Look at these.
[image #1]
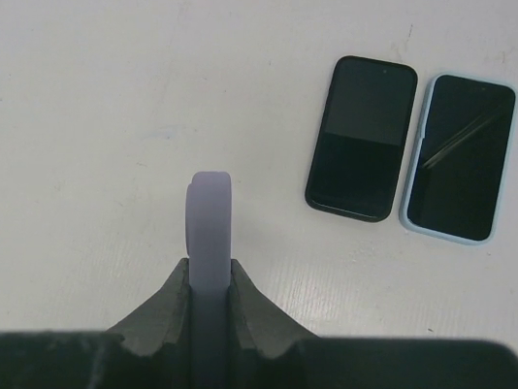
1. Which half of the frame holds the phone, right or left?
right
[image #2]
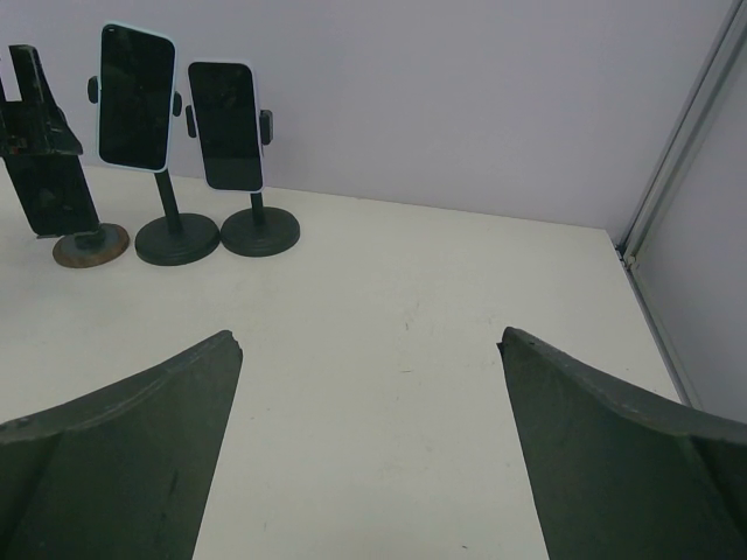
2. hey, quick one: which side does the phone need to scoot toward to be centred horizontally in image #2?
right
